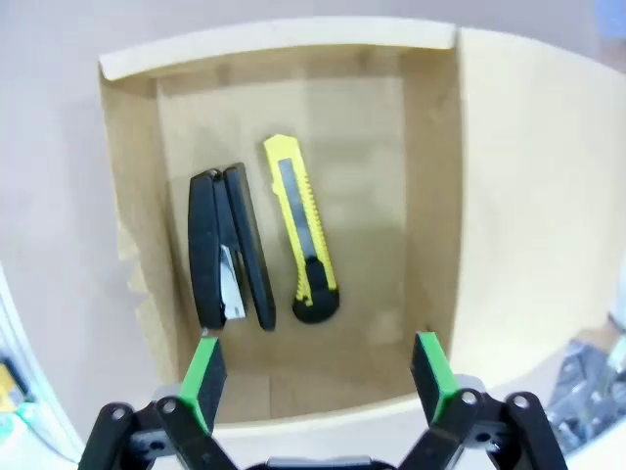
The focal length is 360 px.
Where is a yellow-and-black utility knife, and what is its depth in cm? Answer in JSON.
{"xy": [300, 230], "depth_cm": 25.2}
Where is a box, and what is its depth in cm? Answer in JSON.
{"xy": [430, 196], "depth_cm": 22.1}
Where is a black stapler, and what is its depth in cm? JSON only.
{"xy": [228, 251], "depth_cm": 24.2}
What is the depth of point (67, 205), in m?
0.234
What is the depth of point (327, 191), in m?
0.256
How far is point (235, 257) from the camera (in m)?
0.252
